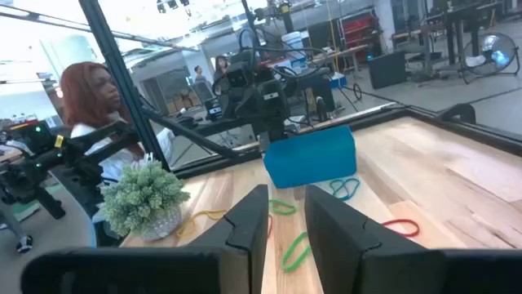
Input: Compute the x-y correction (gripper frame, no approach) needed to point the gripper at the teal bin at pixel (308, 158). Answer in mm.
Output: right by 77 mm, down by 142 mm
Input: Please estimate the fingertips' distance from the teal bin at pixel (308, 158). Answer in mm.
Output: 409 mm
